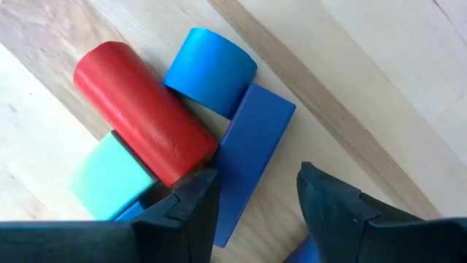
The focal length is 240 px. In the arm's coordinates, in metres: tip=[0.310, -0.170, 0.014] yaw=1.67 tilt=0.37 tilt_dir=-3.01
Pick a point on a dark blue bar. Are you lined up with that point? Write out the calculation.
Dark blue bar: pixel (252, 156)
Where the gripper would land: (257, 175)
Error right in the image ≈ -0.003 m
Error up in the image ≈ 0.008 m
Image right, in the arm's axes = (cos(yaw), sin(yaw)) = (cos(1.67), sin(1.67)) = (-0.099, 0.995)
Image up, in the arm's axes = (-sin(yaw), cos(yaw)) = (-0.995, -0.099)
Move = error right × image right + error up × image up = -0.003 × (-0.099, 0.995) + 0.008 × (-0.995, -0.099) = (-0.008, -0.004) m
New position = tip + move = (0.310, -0.170) + (-0.008, -0.004) = (0.302, -0.174) m
Length of the move = √((-0.008)² + (-0.004)²) = 0.009 m
Lined up (within 0.02 m)? 0.009 < 0.02, so yes
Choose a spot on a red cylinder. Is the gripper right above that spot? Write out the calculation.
Red cylinder: pixel (142, 120)
Where the gripper would land: (257, 175)
Error right in the image ≈ -0.045 m
Error up in the image ≈ 0.024 m
Image right, in the arm's axes = (cos(yaw), sin(yaw)) = (cos(1.67), sin(1.67)) = (-0.099, 0.995)
Image up, in the arm's axes = (-sin(yaw), cos(yaw)) = (-0.995, -0.099)
Move = error right × image right + error up × image up = -0.045 × (-0.099, 0.995) + 0.024 × (-0.995, -0.099) = (-0.019, -0.047) m
New position = tip + move = (0.310, -0.170) + (-0.019, -0.047) = (0.291, -0.217) m
Length of the move = √((-0.019)² + (-0.047)²) = 0.051 m
Lined up (within 0.02 m)? 0.051 ≥ 0.02, so no
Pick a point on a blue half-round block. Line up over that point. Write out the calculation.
Blue half-round block: pixel (210, 69)
Where the gripper would land: (257, 175)
Error right in the image ≈ -0.020 m
Error up in the image ≈ 0.044 m
Image right, in the arm's axes = (cos(yaw), sin(yaw)) = (cos(1.67), sin(1.67)) = (-0.099, 0.995)
Image up, in the arm's axes = (-sin(yaw), cos(yaw)) = (-0.995, -0.099)
Move = error right × image right + error up × image up = -0.020 × (-0.099, 0.995) + 0.044 × (-0.995, -0.099) = (-0.042, -0.024) m
New position = tip + move = (0.310, -0.170) + (-0.042, -0.024) = (0.268, -0.194) m
Length of the move = √((-0.042)² + (-0.024)²) = 0.048 m
Lined up before moving (within 0.02 m)? 0.048 ≥ 0.02, so no
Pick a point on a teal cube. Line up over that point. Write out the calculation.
Teal cube: pixel (106, 179)
Where the gripper would land: (257, 175)
Error right in the image ≈ -0.063 m
Error up in the image ≈ -0.001 m
Image right, in the arm's axes = (cos(yaw), sin(yaw)) = (cos(1.67), sin(1.67)) = (-0.099, 0.995)
Image up, in the arm's axes = (-sin(yaw), cos(yaw)) = (-0.995, -0.099)
Move = error right × image right + error up × image up = -0.063 × (-0.099, 0.995) + (-0.001) × (-0.995, -0.099) = (0.007, -0.063) m
New position = tip + move = (0.310, -0.170) + (0.007, -0.063) = (0.317, -0.233) m
Length of the move = √(0.007² + (-0.063)²) = 0.063 m
Lined up before moving (within 0.02 m)? 0.063 ≥ 0.02, so no
